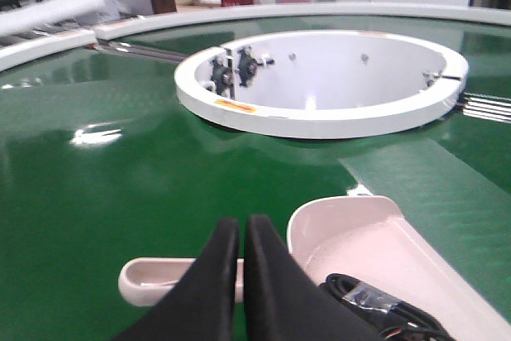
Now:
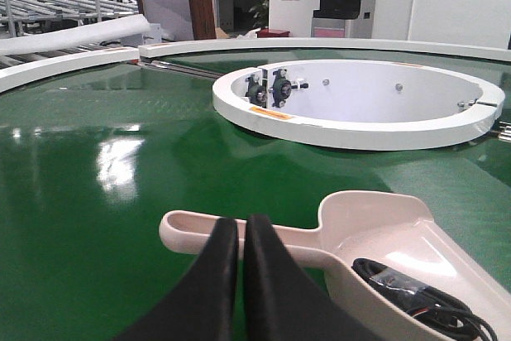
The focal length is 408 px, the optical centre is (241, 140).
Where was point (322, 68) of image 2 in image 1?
[288, 42]
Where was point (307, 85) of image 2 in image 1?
[273, 62]
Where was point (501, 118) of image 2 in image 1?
[466, 89]
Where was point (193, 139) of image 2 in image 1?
[157, 138]
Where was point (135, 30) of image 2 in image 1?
[88, 7]
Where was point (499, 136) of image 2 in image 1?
[464, 109]
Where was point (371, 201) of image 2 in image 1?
[341, 206]
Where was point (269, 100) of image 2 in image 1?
[236, 81]
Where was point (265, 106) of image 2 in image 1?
[232, 89]
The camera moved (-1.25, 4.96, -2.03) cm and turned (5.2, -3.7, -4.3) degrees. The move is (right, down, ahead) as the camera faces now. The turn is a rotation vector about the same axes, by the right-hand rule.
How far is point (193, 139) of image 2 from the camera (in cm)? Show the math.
Match in image 1: (157, 138)
Lens distortion: small
With the camera's turn undone = (157, 138) rotated by (-5.2, 3.7, 4.3) degrees = (183, 170)
Parallax in y = 170 - 139 = 31 px
Pixels from centre = 170 - 140 = 30 px
Depth = (focal length × move down - pixels from centre × move ahead) / parallax = (408 × 4.96 - 30 × (-2.03)) / 31 = (2023.68 - (-60.9)) / 31 = 2084.58 / 31 = 67.2 cm
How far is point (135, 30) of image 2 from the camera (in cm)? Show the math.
Match in image 1: (88, 7)
Lens distortion: small
With the camera's turn undone = (88, 7) rotated by (-5.2, 3.7, 4.3) degrees = (129, 40)
Parallax in y = 40 - 30 = 10 px
Pixels from centre = 40 - 140 = -100 px
Depth = (focal length × move down - pixels from centre × move ahead) / parallax = (408 × 4.96 - (-100) × (-2.03)) / 10 = (2023.68 - 203) / 10 = 1820.68 / 10 = 182.1 cm
